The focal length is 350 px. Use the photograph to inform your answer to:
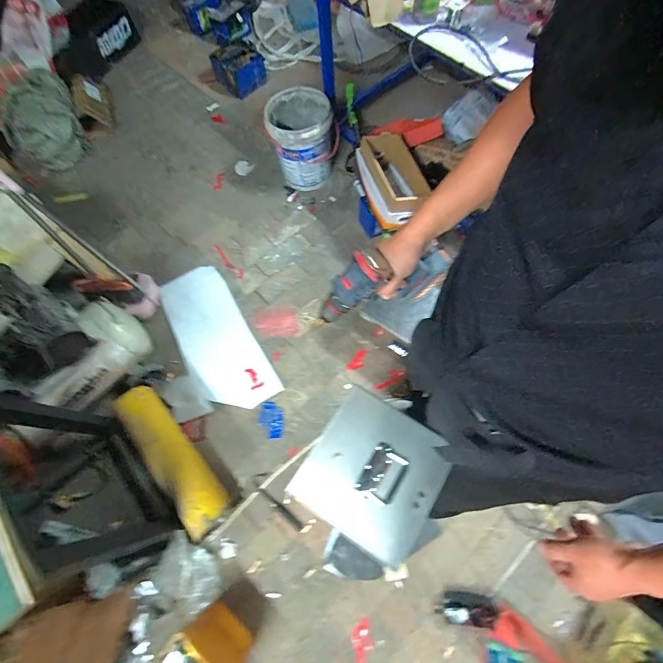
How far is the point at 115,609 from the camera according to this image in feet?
3.669

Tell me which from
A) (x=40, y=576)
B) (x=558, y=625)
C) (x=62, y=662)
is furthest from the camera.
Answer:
(x=558, y=625)

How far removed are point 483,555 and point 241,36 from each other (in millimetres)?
3014

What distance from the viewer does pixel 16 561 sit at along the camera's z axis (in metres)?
0.636

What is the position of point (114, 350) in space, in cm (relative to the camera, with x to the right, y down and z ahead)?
(-76.7, 6.7, 122.6)

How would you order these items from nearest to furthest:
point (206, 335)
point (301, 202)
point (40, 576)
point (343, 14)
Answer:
point (40, 576)
point (206, 335)
point (301, 202)
point (343, 14)

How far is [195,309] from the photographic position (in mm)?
1562

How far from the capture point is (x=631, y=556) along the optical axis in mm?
420

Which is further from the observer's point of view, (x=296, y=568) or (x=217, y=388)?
(x=217, y=388)

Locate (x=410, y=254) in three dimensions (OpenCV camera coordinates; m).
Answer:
(0.123, -0.119, 0.540)

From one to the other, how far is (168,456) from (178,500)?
0.164 m

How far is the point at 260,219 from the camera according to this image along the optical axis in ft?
5.826

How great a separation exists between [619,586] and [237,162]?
2.120 meters

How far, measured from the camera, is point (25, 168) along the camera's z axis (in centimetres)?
191.6

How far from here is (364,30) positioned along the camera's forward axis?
6.841ft

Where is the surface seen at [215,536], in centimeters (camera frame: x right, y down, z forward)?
(-40.7, 71.7, 121.7)

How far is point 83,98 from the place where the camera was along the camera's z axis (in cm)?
207.4

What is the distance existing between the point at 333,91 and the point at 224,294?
3.553 feet

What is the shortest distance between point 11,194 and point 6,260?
541 mm

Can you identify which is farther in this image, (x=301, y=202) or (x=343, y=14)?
(x=343, y=14)

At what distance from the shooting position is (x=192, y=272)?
1633 mm

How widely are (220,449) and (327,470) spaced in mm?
793

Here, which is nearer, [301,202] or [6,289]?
[6,289]
